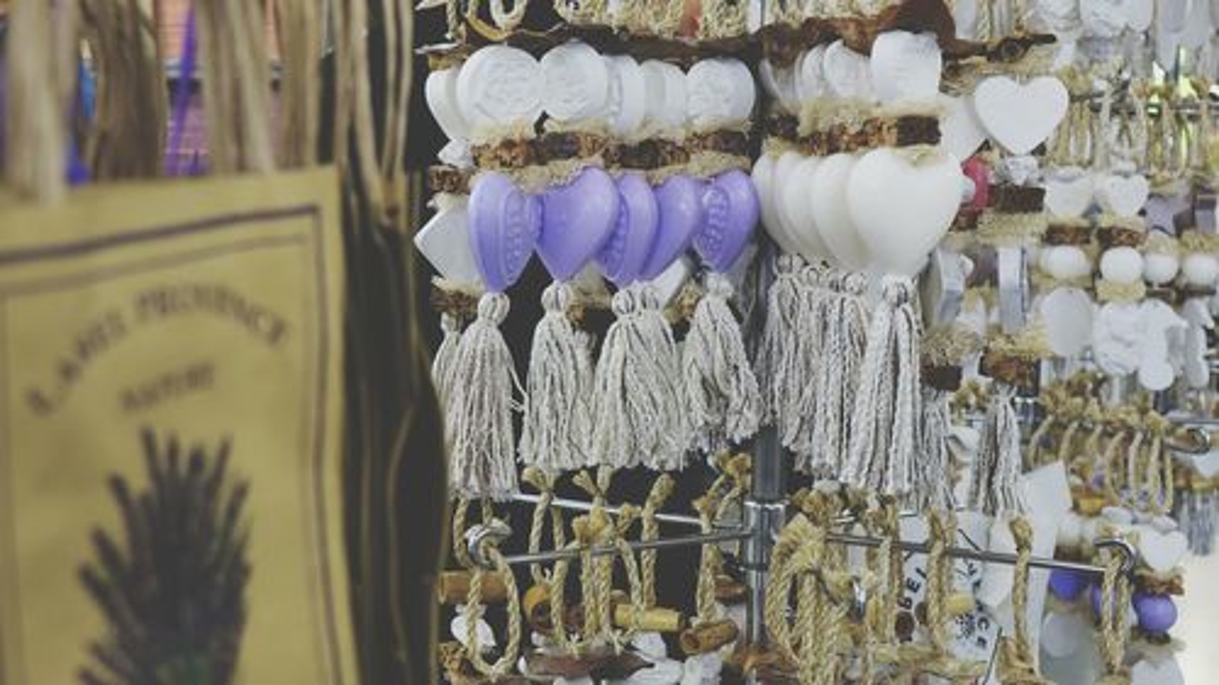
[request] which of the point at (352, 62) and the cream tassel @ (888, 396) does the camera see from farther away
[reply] the cream tassel @ (888, 396)
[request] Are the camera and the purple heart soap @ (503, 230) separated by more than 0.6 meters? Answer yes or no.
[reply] yes
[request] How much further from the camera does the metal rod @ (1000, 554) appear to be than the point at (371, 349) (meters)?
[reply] 0.48 meters
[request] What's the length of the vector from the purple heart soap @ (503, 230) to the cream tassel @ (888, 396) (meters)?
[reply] 0.23 meters
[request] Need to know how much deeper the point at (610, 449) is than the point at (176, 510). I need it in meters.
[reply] 0.53 meters
